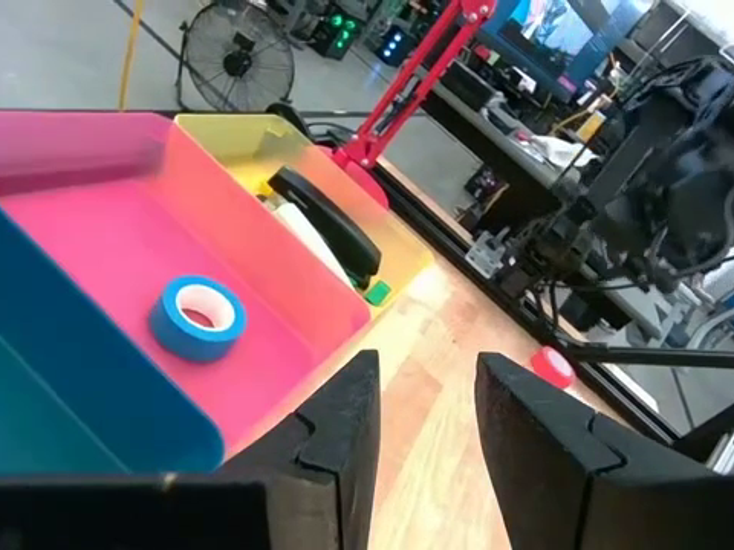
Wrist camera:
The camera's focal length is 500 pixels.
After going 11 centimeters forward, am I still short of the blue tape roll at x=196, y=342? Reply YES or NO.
YES
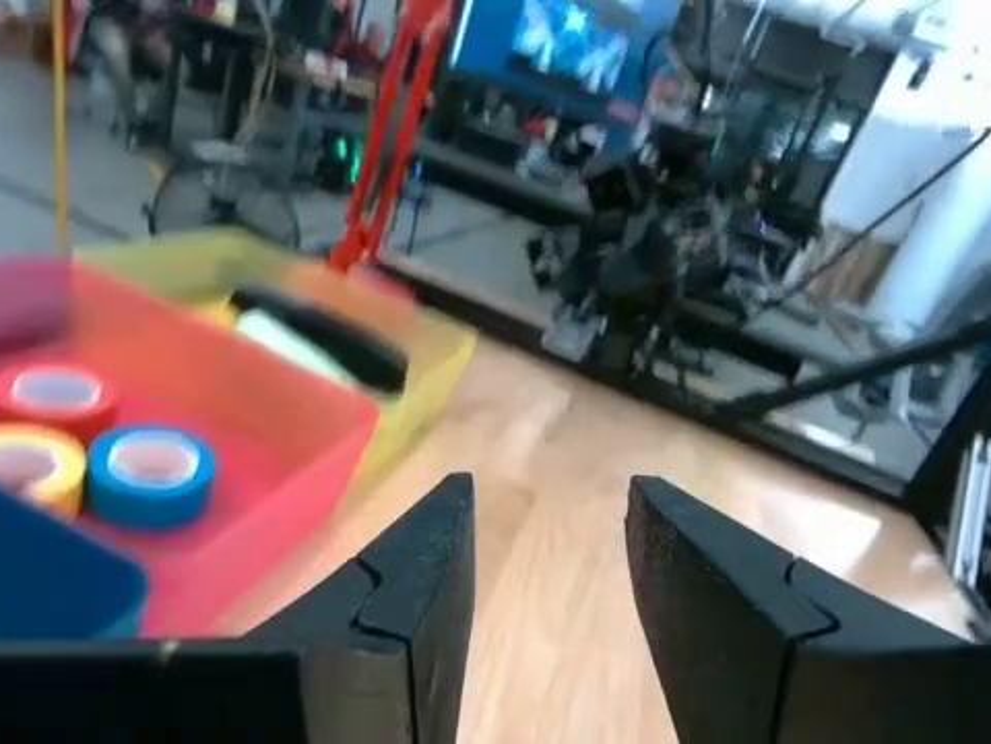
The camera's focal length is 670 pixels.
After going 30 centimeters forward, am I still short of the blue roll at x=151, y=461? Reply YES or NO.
NO
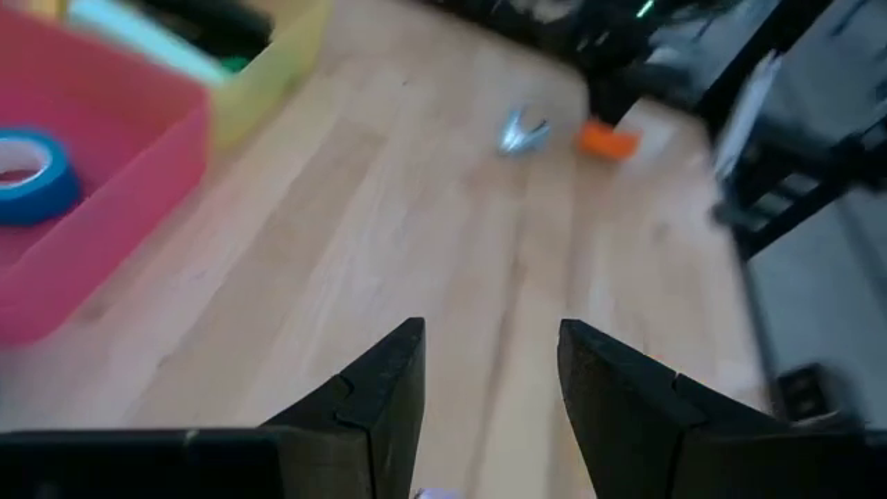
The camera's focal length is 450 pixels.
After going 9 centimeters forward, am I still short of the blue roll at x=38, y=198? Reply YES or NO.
YES
